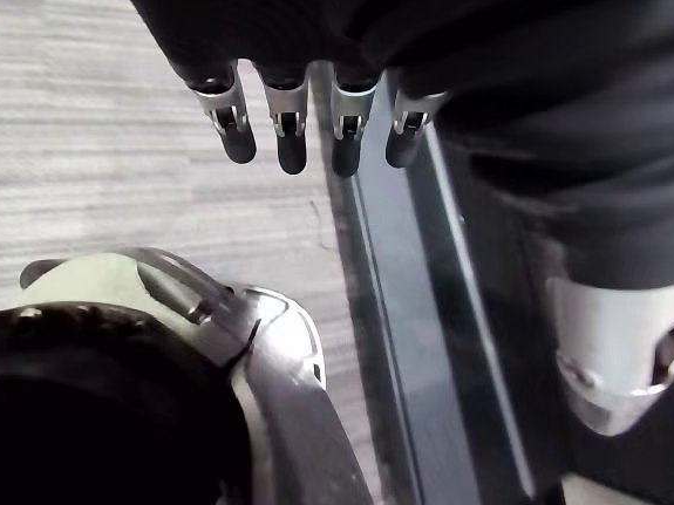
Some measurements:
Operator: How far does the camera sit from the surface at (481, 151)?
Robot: approximately 7.8 cm
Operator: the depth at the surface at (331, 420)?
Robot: approximately 19.3 cm
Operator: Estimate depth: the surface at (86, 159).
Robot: approximately 55.6 cm
